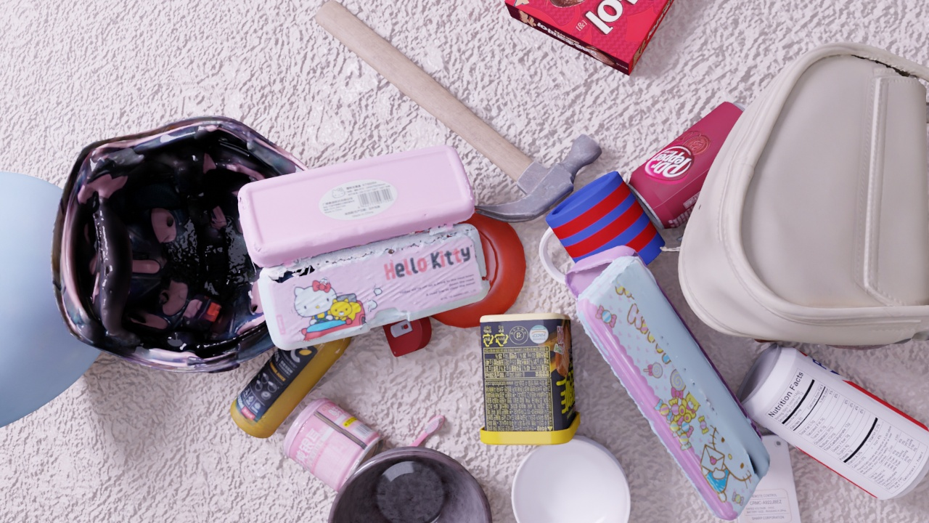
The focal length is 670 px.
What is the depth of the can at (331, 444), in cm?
65.2
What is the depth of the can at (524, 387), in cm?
57.8
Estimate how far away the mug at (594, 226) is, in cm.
59.7
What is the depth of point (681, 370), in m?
0.484
